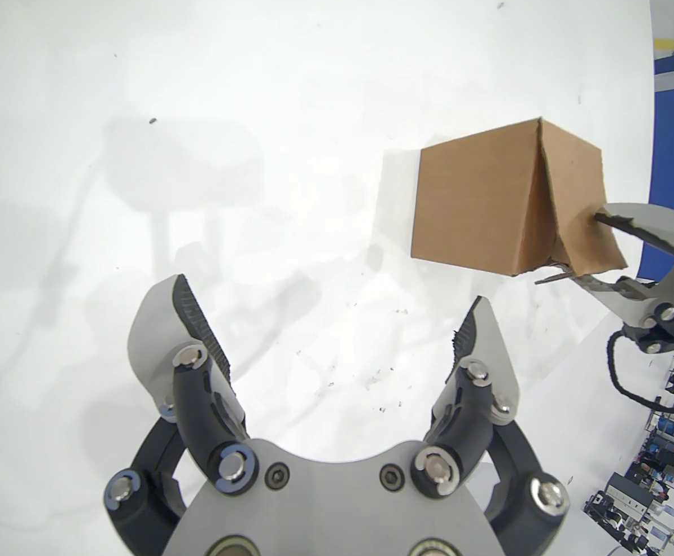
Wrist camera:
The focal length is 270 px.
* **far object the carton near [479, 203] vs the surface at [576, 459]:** The surface at [576, 459]
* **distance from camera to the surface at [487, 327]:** 10 cm
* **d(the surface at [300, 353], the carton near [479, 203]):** 15 cm
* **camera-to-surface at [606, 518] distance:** 383 cm
